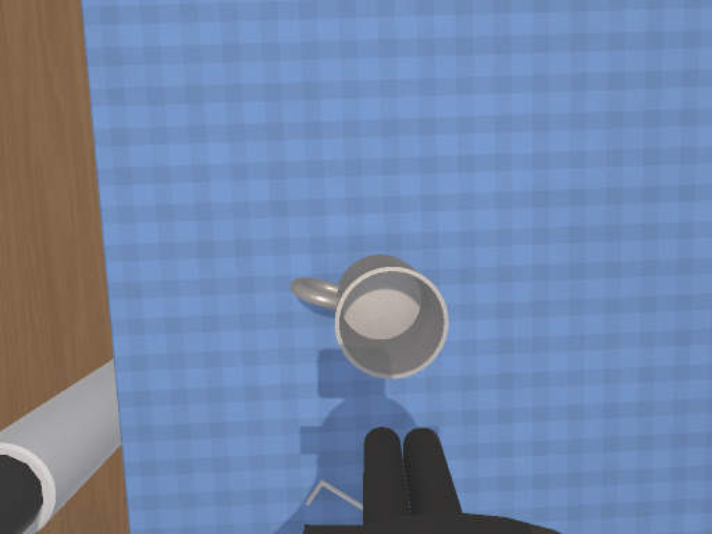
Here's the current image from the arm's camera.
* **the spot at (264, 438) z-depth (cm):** 45.2
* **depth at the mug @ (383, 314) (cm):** 44.0
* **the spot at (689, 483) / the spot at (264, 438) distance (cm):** 39.3
